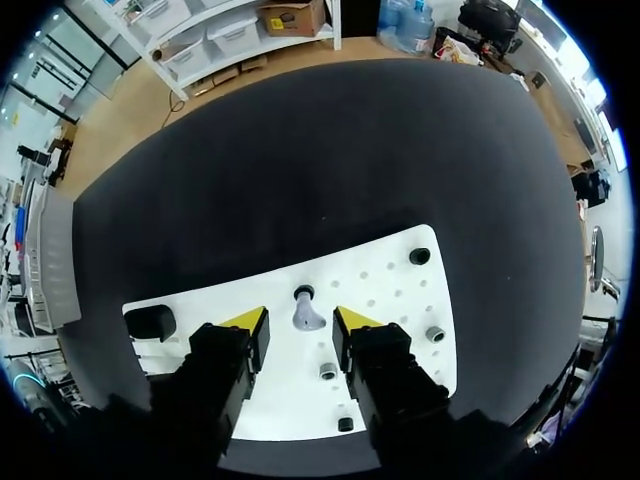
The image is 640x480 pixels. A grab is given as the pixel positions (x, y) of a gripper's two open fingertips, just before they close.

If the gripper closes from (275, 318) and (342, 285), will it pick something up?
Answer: Yes

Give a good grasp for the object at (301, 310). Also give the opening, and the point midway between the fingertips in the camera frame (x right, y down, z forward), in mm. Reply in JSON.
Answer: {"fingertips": [[281, 314], [336, 289]], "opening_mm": 38, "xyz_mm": [0, 43, 126]}

